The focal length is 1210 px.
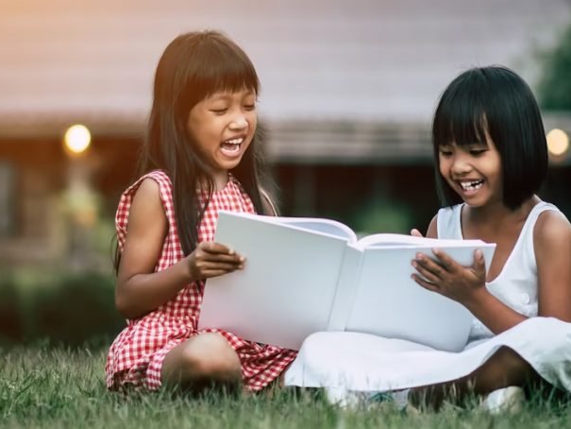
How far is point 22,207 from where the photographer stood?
16.3 meters

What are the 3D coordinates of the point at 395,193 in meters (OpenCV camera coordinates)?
(1.56, -0.30, 17.12)

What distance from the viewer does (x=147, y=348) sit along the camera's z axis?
154 inches

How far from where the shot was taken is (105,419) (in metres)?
3.41

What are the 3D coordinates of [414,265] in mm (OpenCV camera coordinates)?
(382, 149, 3577)

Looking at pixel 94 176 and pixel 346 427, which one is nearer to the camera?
pixel 346 427

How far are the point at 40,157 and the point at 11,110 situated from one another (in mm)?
883

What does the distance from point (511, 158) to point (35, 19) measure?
51.9 ft

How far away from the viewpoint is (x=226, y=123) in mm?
4000

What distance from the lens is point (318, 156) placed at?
50.2ft

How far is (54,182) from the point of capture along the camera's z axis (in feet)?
53.2

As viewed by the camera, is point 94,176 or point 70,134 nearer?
point 70,134

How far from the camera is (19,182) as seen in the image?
16230mm

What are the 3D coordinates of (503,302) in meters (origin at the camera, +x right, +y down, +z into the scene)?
(0.69, 0.28, 3.85)

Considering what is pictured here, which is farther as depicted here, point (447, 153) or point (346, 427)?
point (447, 153)

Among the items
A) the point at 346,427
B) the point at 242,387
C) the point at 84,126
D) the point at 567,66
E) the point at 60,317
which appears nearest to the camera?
the point at 346,427

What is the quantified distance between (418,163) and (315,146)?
2487 millimetres

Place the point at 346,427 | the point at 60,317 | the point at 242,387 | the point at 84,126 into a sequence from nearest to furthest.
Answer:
the point at 346,427, the point at 242,387, the point at 60,317, the point at 84,126

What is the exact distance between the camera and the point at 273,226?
3.46 m

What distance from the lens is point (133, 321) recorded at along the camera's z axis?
409 cm

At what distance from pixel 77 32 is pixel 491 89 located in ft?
50.2

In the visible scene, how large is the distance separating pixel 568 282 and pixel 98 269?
10234 millimetres

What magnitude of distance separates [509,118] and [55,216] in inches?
501
